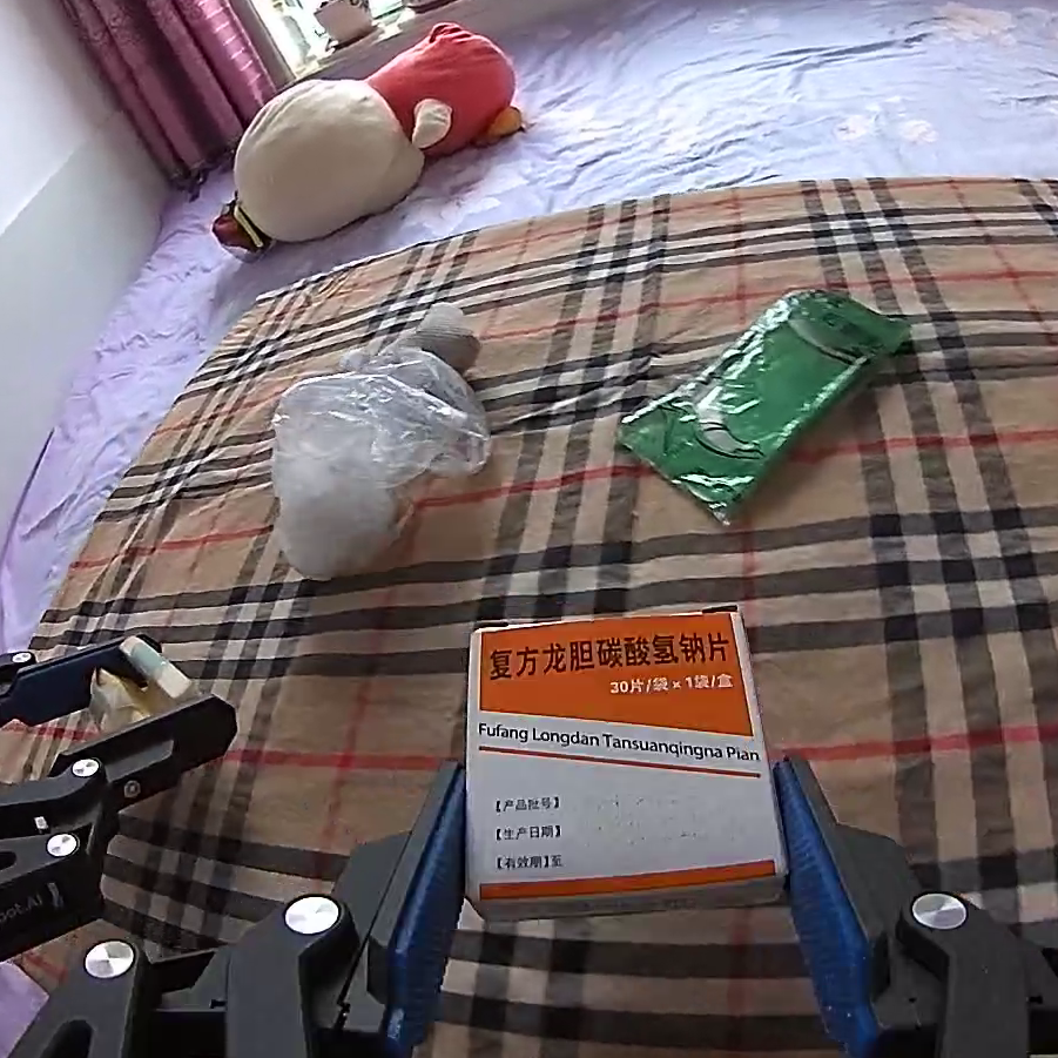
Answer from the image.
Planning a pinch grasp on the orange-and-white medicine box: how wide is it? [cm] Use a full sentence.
Edge to edge, the orange-and-white medicine box spans 4.8cm.

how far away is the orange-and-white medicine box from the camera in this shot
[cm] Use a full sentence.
The distance between the lens and the orange-and-white medicine box is 11.1cm.

